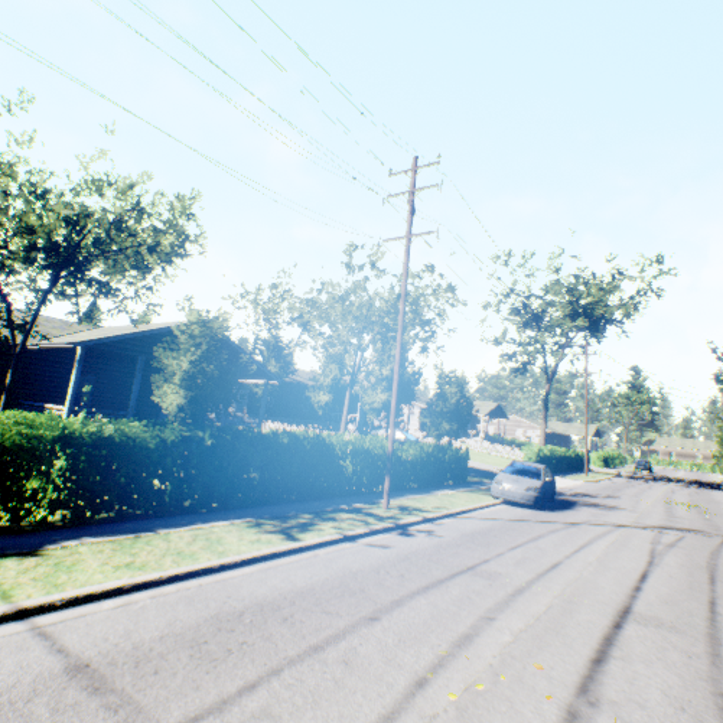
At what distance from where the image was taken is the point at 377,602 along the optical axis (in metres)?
7.14

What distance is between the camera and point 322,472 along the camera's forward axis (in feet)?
50.8

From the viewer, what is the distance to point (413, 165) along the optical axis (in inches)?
629

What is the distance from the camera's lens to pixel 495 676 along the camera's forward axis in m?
5.34

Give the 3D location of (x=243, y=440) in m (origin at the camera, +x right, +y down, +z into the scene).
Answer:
(-3.26, 2.16, 12.85)

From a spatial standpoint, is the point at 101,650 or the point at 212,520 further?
the point at 212,520

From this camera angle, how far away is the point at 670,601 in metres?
8.73

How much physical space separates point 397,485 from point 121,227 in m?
14.1

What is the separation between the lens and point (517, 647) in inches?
241

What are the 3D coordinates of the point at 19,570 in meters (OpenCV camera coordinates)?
(-4.76, 2.90, 6.59)

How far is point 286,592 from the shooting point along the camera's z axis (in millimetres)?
7168

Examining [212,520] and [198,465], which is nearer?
[212,520]

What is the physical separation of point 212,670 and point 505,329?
145ft

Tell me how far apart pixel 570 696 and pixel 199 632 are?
4.12 m

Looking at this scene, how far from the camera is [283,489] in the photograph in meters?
14.0

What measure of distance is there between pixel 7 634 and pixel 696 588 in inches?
460

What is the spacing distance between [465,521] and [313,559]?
6.87 m

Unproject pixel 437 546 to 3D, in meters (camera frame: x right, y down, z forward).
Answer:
(1.76, 4.24, 10.99)

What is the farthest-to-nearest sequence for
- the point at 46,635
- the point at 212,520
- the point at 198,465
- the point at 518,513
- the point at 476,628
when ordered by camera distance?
the point at 518,513 → the point at 198,465 → the point at 212,520 → the point at 476,628 → the point at 46,635

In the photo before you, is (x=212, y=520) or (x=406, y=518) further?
(x=406, y=518)

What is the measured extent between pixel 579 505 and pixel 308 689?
63.8ft

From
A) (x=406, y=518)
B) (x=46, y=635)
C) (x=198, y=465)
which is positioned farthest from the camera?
(x=406, y=518)

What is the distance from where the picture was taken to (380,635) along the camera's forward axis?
19.8 feet
